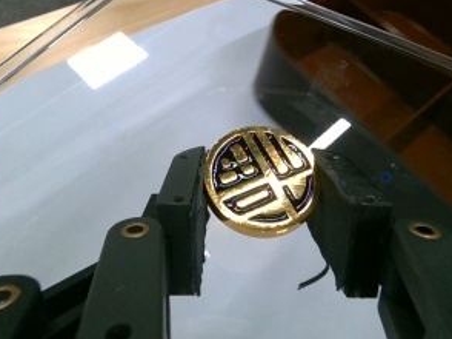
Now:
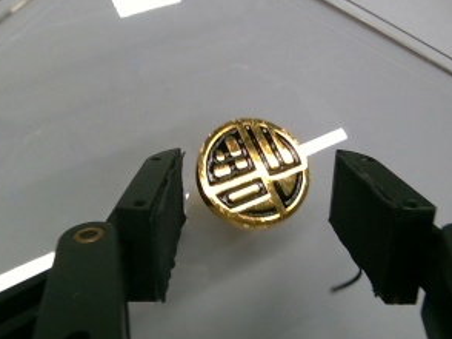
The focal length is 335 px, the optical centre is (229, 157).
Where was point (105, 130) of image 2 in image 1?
out of view
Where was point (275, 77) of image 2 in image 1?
[84, 192]
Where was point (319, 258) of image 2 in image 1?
hidden
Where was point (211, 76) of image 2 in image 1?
[35, 204]
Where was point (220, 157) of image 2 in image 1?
moved
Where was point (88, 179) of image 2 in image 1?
out of view
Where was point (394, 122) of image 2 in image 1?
hidden
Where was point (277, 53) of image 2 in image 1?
[85, 173]
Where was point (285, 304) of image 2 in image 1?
out of view
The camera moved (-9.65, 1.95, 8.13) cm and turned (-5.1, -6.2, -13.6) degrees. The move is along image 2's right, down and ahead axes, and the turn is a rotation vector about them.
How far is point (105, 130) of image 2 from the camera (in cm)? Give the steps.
Match in image 1: out of view, so can't triangulate
Estimated depth ≈ 13.2 cm
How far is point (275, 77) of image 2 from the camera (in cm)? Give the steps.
Match in image 1: (84, 192)
Lens distortion: small
Corrected for the turn = (84, 192) rotated by (5.1, 6.2, 13.6) degrees = (125, 132)
Shift in x = 125 − 275 = -150 px
Pixels from centre = 125 − 229 = -104 px
Depth = (focal length × move right − pixels from centre × move ahead) ÷ shift = (335 × (-9.65) − (-104) × 8.13) ÷ (-150) = (-3232.75 − (-845.52)) ÷ (-150) = -2387.23 ÷ (-150) = 15.9 cm
